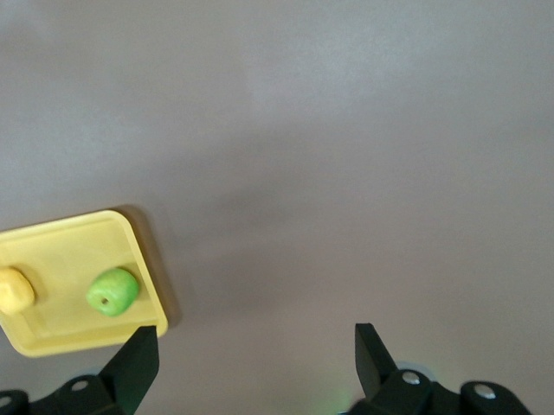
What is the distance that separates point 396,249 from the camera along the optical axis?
0.588 metres

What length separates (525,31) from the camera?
0.469 metres

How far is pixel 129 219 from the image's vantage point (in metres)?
0.603

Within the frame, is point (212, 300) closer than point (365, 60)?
No

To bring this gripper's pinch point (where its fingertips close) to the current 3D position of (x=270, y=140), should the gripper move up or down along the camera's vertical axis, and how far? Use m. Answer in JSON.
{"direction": "up", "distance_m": 0.170}

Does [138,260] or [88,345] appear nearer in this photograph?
[138,260]

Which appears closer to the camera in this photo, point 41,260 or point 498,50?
point 498,50

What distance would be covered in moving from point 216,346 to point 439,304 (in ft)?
1.448

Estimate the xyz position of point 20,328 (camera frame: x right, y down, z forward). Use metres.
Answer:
(-0.528, 0.246, 0.678)

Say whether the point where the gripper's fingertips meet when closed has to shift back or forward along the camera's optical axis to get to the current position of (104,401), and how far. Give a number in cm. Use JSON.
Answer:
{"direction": "back", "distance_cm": 6.8}

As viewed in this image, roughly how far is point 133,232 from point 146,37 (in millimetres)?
328

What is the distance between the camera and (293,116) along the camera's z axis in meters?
0.527

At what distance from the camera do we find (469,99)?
50.3 cm

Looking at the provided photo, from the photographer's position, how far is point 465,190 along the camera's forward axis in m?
0.547

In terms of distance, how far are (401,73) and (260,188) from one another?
0.282 metres

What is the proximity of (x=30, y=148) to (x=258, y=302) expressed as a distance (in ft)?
1.594

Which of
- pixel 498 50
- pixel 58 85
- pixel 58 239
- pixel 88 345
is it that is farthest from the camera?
pixel 88 345

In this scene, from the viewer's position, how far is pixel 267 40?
0.495m

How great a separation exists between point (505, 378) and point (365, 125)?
0.581 meters

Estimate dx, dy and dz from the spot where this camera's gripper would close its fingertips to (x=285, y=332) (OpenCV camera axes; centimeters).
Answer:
(2.3, 18.4, 49.6)

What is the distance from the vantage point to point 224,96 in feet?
1.720

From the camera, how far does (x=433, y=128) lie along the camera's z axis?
0.519 metres

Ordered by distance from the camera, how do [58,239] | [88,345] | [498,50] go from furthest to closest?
1. [88,345]
2. [58,239]
3. [498,50]

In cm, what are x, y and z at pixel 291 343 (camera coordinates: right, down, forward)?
(2.5, 27.0, 66.7)

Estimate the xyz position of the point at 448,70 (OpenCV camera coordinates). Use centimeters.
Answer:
(25.1, -20.5, 49.1)

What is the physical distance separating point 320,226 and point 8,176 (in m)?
0.562

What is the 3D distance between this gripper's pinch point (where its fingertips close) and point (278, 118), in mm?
419
